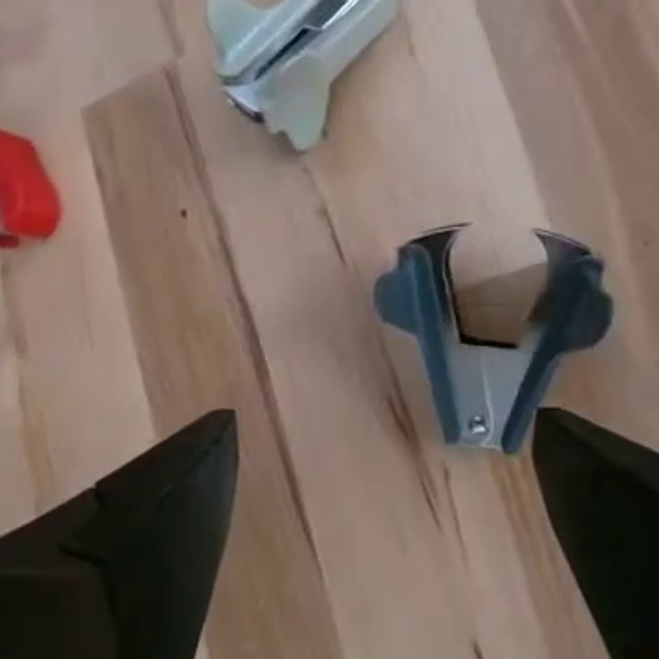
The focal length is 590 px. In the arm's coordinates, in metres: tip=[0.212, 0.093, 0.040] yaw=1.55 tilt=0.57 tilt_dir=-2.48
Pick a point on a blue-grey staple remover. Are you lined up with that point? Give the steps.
Blue-grey staple remover: at (482, 388)
Where the gripper would land: (447, 416)
Gap right in the picture ~ 0.009 m
Gap up in the picture ~ 0.007 m
Picture right, in the arm's axes = (cos(yaw), sin(yaw)) = (cos(1.55), sin(1.55)) = (0.021, 1.000)
Picture up, in the arm's axes = (-sin(yaw), cos(yaw)) = (-1.000, 0.021)
Move = gap right * picture right + gap up * picture up = 0.009 * (0.021, 1.000) + 0.007 * (-1.000, 0.021) = (-0.007, 0.009) m
Goal = tip + move = (0.212, 0.093) + (-0.007, 0.009) = (0.205, 0.102) m
Distance to move = sqrt((-0.007)**2 + 0.009**2) = 0.011 m
Lined up (within 0.02 m)? 0.011 < 0.02, so yes
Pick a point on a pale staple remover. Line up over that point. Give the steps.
Pale staple remover: at (290, 54)
Where the gripper would land: (447, 416)
Gap right in the picture ~ -0.036 m
Gap up in the picture ~ 0.094 m
Picture right, in the arm's axes = (cos(yaw), sin(yaw)) = (cos(1.55), sin(1.55)) = (0.021, 1.000)
Picture up, in the arm's axes = (-sin(yaw), cos(yaw)) = (-1.000, 0.021)
Move = gap right * picture right + gap up * picture up = -0.036 * (0.021, 1.000) + 0.094 * (-1.000, 0.021) = (-0.095, -0.034) m
Goal = tip + move = (0.212, 0.093) + (-0.095, -0.034) = (0.117, 0.059) m
Distance to move = sqrt((-0.095)**2 + (-0.034)**2) = 0.101 m
Lined up before the move (within 0.02 m)? 0.101 >= 0.02, so no
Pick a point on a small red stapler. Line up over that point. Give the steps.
Small red stapler: at (8, 183)
Where the gripper would land: (447, 416)
Gap right in the picture ~ -0.144 m
Gap up in the picture ~ 0.073 m
Picture right, in the arm's axes = (cos(yaw), sin(yaw)) = (cos(1.55), sin(1.55)) = (0.021, 1.000)
Picture up, in the arm's axes = (-sin(yaw), cos(yaw)) = (-1.000, 0.021)
Move = gap right * picture right + gap up * picture up = -0.144 * (0.021, 1.000) + 0.073 * (-1.000, 0.021) = (-0.076, -0.142) m
Goal = tip + move = (0.212, 0.093) + (-0.076, -0.142) = (0.136, -0.049) m
Distance to move = sqrt((-0.076)**2 + (-0.142)**2) = 0.161 m
Lined up before the move (within 0.02 m)? 0.161 >= 0.02, so no
